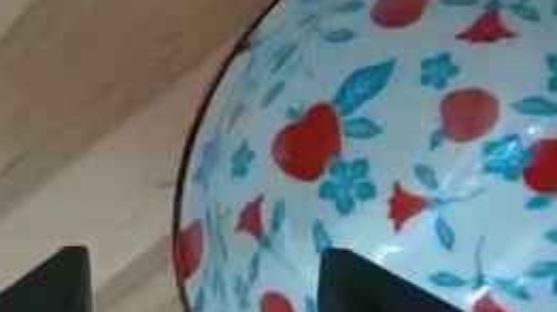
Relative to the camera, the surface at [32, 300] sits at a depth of 79 mm.
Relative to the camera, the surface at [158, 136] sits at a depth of 173 mm.
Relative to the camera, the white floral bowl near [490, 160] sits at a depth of 188 mm.
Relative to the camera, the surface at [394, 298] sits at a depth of 91 mm.
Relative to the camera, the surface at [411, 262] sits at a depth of 191 mm.
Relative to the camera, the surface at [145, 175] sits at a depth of 174 mm.
